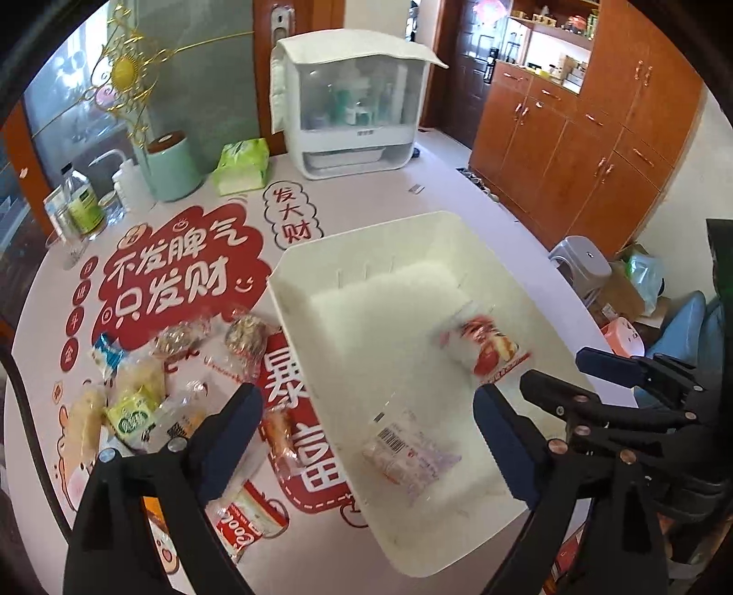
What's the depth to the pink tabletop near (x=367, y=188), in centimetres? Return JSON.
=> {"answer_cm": 49.1}
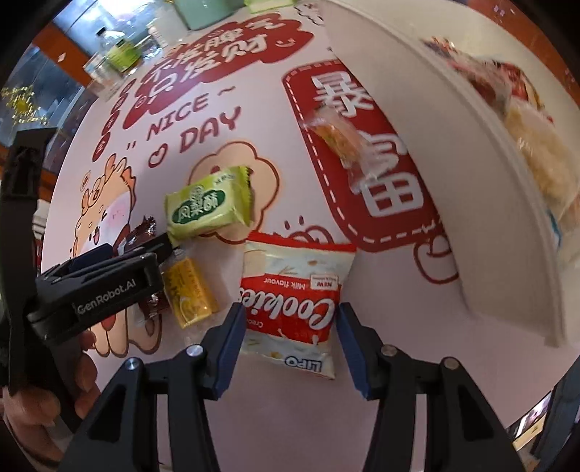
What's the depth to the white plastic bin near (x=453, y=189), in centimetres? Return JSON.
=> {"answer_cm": 11.7}
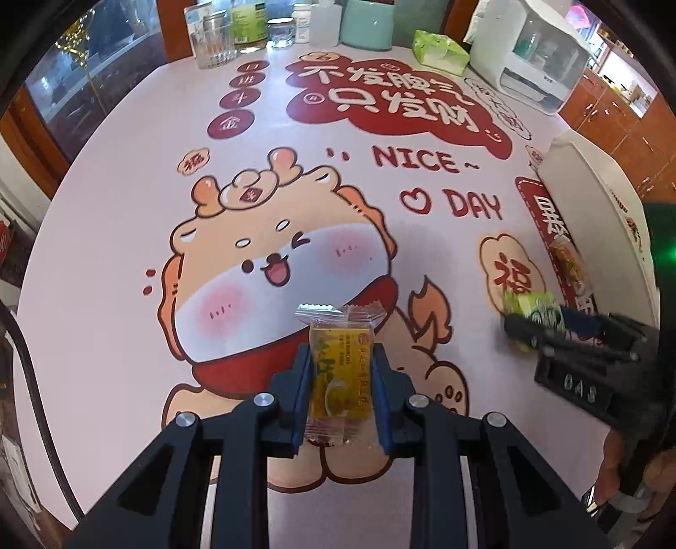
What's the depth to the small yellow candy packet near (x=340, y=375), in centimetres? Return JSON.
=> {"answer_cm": 10.7}
